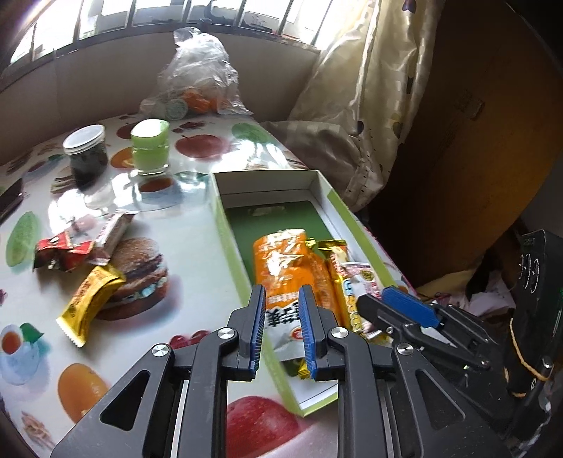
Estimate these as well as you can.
Where along the depth axis is point <191, 334>, counting from the camera (mm)?
154 millimeters
From where the camera stands, is point <335, 375> or point <193, 278> closer?
point <335, 375>
What is the true 3D distance from point <193, 278> to point <280, 308> (mm)?
84 millimeters
Quick sanity check: point <326, 384> more than 80 millimeters out from the camera? (Y/N)
Y
hey which is further back, point <213, 173> or point <280, 308>
point <213, 173>
Point <228, 235> is how far from the camera (mm)?
181 millimeters
How far do you reckon point <326, 384> is from point <213, 173> (mm)?
237 millimeters
